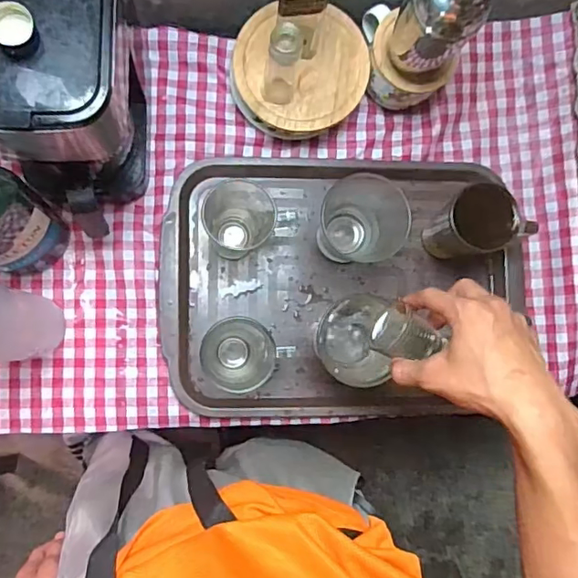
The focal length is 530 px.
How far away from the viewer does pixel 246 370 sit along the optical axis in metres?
0.596

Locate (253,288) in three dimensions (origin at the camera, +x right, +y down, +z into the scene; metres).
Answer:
(-0.043, -0.001, 0.629)

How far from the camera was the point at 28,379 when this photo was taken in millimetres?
582

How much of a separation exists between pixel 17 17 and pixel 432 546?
135.7cm

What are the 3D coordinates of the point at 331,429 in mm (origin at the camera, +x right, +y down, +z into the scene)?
(98, 335, 1255)

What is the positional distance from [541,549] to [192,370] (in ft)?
1.244

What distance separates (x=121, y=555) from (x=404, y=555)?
236 mm

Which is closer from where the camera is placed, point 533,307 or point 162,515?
point 162,515

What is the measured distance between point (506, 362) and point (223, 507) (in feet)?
0.817

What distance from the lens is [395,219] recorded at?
646 millimetres

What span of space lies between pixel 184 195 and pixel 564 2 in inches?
19.86

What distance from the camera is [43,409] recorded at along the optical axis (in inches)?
22.93

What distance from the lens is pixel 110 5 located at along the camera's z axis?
0.391 meters

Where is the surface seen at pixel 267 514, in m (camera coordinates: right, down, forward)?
(-0.018, 0.184, 0.423)

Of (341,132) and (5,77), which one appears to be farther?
(341,132)

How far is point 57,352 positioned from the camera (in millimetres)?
589

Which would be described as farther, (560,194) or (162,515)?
(560,194)

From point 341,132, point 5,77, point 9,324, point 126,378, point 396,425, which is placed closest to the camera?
point 5,77

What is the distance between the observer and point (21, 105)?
372mm

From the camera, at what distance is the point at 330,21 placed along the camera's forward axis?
616 millimetres

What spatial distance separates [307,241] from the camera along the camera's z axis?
2.127 ft

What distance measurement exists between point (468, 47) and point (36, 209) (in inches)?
20.79

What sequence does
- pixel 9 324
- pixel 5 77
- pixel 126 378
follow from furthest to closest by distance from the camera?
pixel 126 378
pixel 9 324
pixel 5 77
